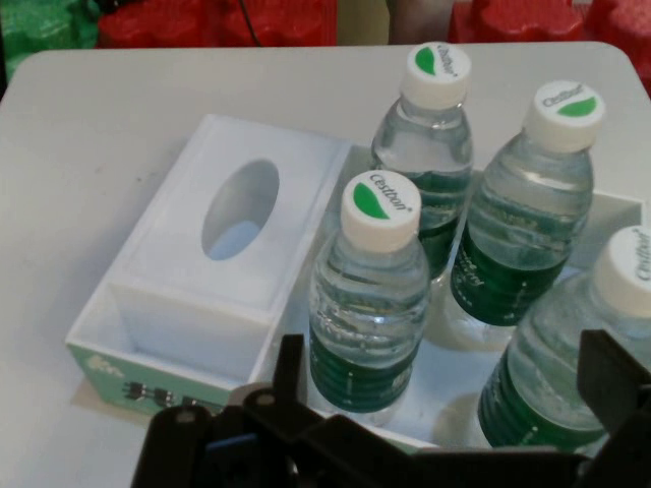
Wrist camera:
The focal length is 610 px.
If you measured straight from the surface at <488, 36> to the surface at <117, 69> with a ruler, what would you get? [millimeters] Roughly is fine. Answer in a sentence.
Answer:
It's about 429 millimetres.
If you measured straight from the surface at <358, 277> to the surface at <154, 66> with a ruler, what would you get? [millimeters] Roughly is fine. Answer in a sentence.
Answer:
It's about 432 millimetres.
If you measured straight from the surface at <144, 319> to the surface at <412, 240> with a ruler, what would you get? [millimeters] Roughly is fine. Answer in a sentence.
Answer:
It's about 195 millimetres.
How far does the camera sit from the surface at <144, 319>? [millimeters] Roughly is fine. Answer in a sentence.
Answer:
Its depth is about 377 millimetres.
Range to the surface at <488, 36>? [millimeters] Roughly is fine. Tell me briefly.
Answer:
Depth: 744 millimetres.
